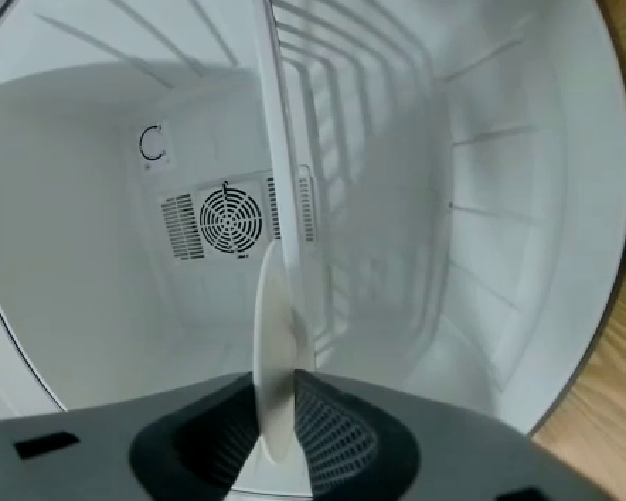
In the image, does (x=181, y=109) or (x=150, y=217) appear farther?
(x=150, y=217)

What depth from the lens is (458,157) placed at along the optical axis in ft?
0.648

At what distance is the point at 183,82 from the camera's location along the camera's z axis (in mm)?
181

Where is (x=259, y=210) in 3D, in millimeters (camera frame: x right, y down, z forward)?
(-61, -48, 246)

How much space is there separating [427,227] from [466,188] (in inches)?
2.78

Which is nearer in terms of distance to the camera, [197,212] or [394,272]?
[197,212]

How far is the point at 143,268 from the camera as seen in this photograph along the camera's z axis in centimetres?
24.0

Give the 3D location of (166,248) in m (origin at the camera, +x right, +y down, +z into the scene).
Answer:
(-0.203, -0.006, 0.257)

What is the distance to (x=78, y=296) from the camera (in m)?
0.134

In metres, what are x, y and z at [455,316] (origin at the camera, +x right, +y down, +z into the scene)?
(0.164, 0.071, 0.220)

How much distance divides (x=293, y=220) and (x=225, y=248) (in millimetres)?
196

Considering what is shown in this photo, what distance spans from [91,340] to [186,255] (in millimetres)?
159

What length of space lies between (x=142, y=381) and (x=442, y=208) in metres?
0.418

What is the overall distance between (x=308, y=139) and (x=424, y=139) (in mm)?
133

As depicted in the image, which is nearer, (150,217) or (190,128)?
(190,128)

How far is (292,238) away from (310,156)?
16.8cm

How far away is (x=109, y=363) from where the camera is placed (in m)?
0.151

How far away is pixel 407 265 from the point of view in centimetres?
27.1

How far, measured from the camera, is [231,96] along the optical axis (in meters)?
0.209

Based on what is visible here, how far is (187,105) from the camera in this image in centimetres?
20.6

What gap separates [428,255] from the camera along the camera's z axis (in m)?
0.260
